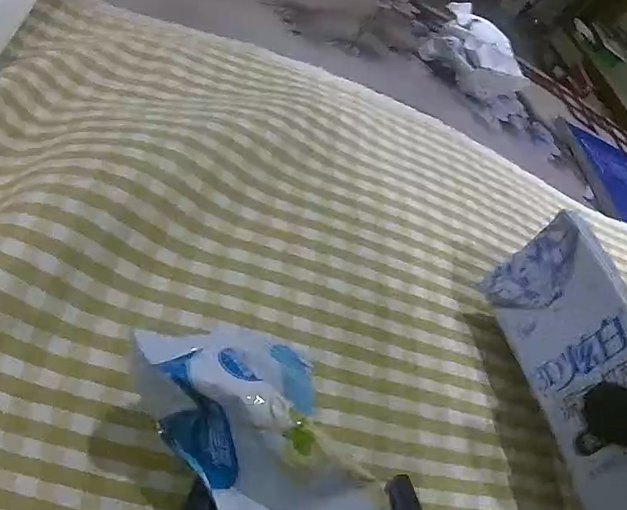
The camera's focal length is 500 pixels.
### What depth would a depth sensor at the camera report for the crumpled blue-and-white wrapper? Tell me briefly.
10.0 centimeters, roughly.

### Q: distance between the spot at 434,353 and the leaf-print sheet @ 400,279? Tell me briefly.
This image doesn't seem to have a leaf-print sheet in it.

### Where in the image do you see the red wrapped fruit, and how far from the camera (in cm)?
No red wrapped fruit in view, so I can't say.

